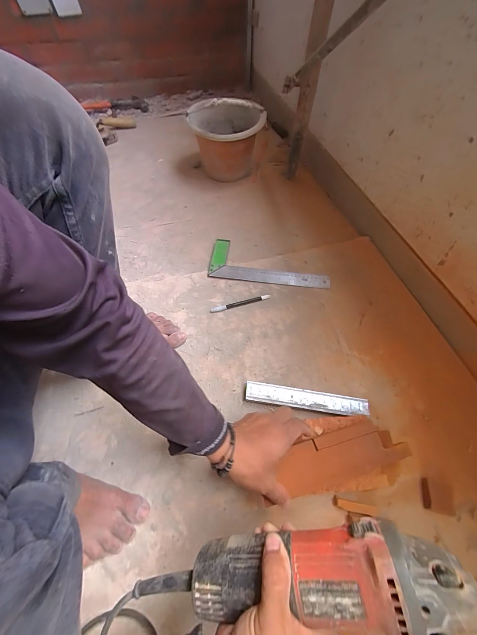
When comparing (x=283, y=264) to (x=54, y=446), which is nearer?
(x=54, y=446)

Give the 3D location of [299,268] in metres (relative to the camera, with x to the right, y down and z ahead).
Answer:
(0.158, -0.128, 0.628)

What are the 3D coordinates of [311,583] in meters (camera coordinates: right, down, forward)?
(0.063, 0.225, 0.222)

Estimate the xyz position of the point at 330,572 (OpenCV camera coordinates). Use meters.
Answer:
(0.079, 0.217, 0.222)

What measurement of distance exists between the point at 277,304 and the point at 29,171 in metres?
0.47

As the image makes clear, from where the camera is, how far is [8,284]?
0.17 meters

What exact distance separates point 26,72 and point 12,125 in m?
0.05

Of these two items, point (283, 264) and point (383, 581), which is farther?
point (283, 264)

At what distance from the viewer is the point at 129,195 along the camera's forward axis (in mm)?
794

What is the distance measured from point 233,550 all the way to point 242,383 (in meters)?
0.26

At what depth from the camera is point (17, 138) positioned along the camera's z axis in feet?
0.67

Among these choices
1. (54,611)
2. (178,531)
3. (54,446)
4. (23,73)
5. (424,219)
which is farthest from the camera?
(424,219)

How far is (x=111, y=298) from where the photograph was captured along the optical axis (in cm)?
25.2

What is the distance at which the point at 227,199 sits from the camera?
77.6 centimetres

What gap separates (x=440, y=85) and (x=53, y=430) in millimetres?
922

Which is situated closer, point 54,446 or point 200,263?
point 54,446

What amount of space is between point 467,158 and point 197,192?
0.68m

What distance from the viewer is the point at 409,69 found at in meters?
0.46

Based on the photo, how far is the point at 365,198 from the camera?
65.7 cm

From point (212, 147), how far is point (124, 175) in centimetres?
34.6

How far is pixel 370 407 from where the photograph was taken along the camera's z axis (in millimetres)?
471

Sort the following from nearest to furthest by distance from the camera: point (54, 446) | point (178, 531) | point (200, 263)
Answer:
1. point (178, 531)
2. point (54, 446)
3. point (200, 263)

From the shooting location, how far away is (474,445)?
0.43m
